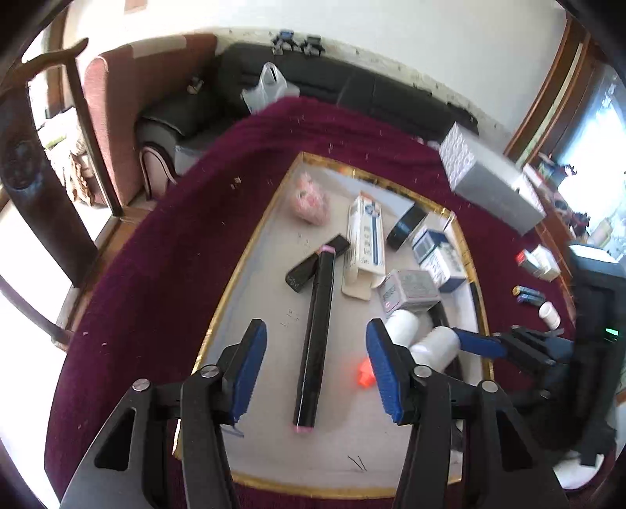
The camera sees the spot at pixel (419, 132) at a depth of 119.4 cm.
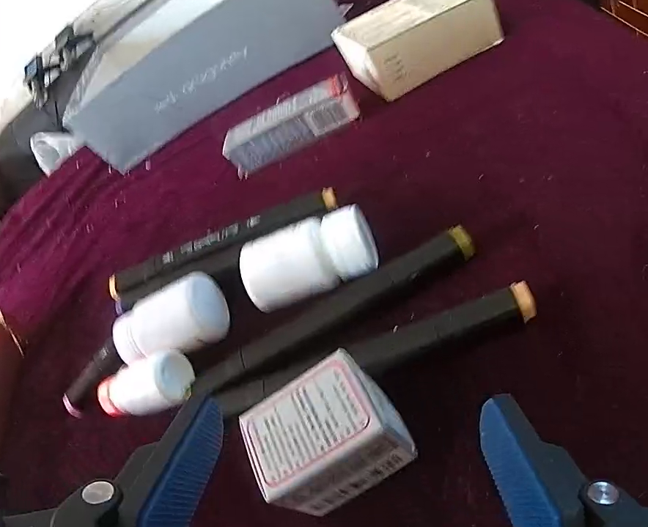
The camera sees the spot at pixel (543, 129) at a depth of 20.3 cm.
